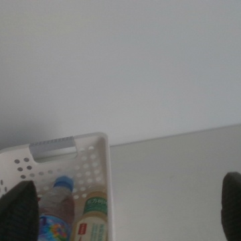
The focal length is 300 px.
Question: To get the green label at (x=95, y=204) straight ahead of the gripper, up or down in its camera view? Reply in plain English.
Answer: Down, in its own frame.

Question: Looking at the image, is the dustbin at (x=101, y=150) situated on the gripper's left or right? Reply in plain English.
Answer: The dustbin at (x=101, y=150)? left.

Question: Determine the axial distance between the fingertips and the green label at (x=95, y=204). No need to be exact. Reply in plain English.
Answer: The green label at (x=95, y=204): 281mm.

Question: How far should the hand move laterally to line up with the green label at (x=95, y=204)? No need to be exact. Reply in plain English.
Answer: Around 45mm left.

